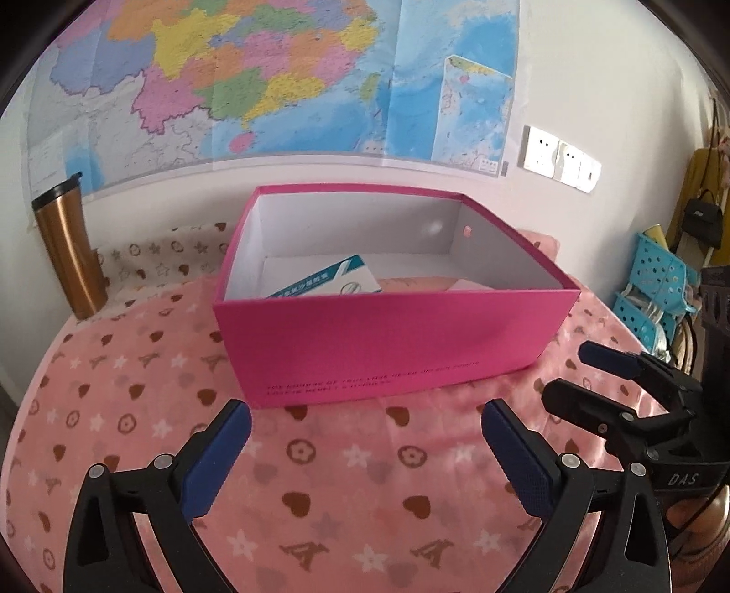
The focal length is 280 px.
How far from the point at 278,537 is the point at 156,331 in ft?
0.82

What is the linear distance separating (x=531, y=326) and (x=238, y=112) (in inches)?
16.75

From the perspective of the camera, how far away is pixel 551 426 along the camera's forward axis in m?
0.21

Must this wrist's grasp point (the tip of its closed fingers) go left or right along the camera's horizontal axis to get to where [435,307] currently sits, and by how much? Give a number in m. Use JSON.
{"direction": "right", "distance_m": 0.044}

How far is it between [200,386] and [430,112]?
0.44m

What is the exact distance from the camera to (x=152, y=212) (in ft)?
1.04

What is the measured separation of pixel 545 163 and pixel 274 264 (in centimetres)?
50.7

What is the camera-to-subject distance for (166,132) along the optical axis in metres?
0.25

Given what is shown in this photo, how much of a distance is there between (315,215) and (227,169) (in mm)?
151

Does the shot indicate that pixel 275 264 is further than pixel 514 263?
Yes

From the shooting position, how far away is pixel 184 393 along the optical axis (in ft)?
0.66

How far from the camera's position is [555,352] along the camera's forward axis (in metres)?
0.28

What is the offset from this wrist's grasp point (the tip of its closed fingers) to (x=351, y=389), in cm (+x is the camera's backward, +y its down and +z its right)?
(-8.0, 1.9, -1.1)

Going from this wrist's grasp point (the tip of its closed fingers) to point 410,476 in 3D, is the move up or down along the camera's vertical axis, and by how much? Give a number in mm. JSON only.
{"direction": "down", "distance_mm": 75}

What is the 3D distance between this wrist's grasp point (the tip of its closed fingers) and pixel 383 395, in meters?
0.10

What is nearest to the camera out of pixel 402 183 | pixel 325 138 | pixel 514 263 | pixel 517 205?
pixel 514 263

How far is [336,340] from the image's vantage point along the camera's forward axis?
172mm

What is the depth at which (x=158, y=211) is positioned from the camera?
0.32 metres

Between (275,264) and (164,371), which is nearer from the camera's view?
(164,371)

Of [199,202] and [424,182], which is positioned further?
[424,182]

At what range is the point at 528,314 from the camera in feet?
0.66

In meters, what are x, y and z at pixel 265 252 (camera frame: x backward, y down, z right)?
(-0.367, -0.095, -0.140)

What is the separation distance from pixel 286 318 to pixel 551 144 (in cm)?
54.6

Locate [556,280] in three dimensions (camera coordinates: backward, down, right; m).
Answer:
(-0.231, -0.040, 0.189)

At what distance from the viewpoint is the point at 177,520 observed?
41mm

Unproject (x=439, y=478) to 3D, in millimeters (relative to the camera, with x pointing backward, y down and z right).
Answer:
(-173, 113, 52)

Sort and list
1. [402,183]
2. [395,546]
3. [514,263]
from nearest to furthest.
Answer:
[395,546]
[514,263]
[402,183]
